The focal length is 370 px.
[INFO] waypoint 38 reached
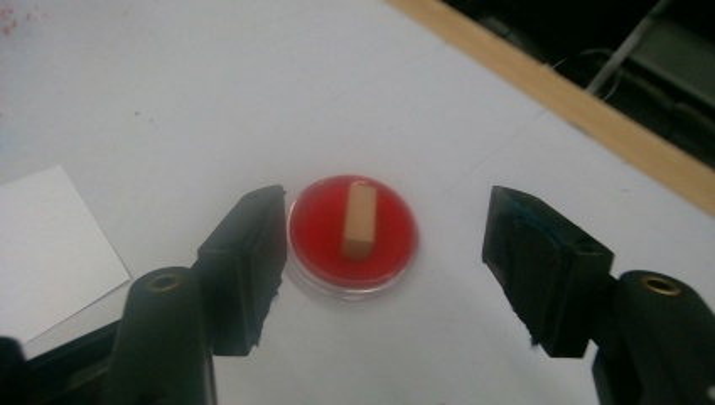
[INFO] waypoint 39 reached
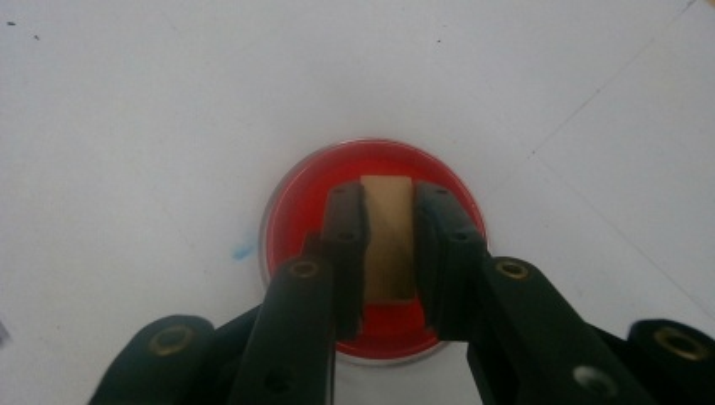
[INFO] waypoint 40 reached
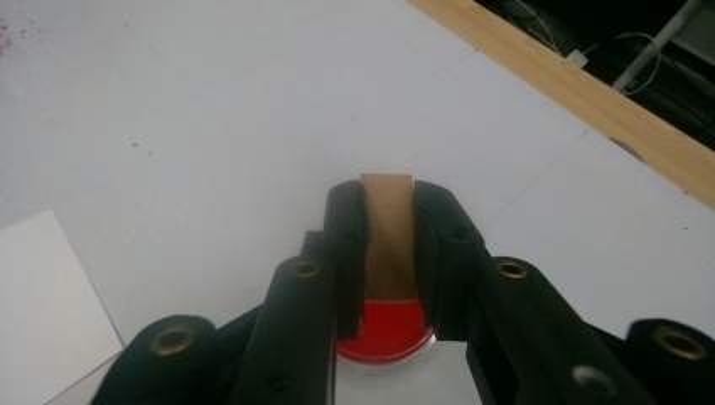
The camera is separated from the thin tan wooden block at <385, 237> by ten centimetres.
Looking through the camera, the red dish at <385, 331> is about eighteen centimetres away.
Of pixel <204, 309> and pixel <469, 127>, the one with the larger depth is pixel <469, 127>.
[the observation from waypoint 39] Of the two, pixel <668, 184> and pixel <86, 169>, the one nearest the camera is pixel <86, 169>.
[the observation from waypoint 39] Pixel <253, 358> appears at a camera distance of five centimetres.
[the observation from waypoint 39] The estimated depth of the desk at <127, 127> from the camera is fifteen centimetres.
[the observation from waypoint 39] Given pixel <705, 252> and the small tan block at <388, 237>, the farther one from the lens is pixel <705, 252>.
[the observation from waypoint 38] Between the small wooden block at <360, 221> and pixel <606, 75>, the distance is one hundred sixty-three centimetres.
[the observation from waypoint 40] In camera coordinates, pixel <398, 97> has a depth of twenty-nine centimetres.
